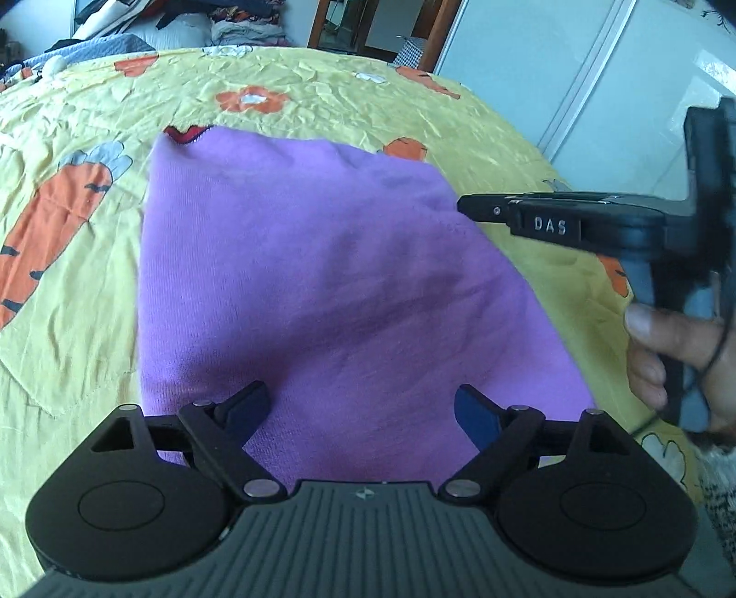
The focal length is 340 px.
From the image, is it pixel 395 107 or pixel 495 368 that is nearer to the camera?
pixel 495 368

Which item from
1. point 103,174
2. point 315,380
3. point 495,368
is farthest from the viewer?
point 103,174

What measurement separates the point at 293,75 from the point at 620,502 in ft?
1.945

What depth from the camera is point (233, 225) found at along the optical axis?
175 millimetres

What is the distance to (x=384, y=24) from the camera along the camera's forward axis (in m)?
2.950

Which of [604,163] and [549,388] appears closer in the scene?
[549,388]

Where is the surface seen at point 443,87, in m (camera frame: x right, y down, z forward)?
(0.165, -0.459, 0.598)

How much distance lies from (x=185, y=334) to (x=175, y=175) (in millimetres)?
120

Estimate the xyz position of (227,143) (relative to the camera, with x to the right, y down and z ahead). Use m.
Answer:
(-0.119, -0.143, 0.258)

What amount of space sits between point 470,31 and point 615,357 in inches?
53.20

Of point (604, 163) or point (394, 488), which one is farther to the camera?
point (604, 163)

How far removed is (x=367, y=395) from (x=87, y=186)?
279 mm

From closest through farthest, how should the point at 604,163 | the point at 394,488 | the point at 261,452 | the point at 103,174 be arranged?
the point at 394,488 < the point at 261,452 < the point at 103,174 < the point at 604,163

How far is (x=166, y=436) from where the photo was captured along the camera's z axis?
82 millimetres

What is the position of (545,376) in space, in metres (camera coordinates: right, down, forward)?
(0.102, 0.039, 0.170)

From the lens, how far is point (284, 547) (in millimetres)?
44

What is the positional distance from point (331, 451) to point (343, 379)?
3.3 cm

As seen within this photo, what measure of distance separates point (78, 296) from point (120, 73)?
49.8 cm

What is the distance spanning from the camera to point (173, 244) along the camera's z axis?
155 mm

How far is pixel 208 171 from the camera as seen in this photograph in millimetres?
202

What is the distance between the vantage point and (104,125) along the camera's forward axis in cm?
26.1

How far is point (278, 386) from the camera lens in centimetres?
14.6

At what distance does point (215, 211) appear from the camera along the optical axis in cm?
17.6
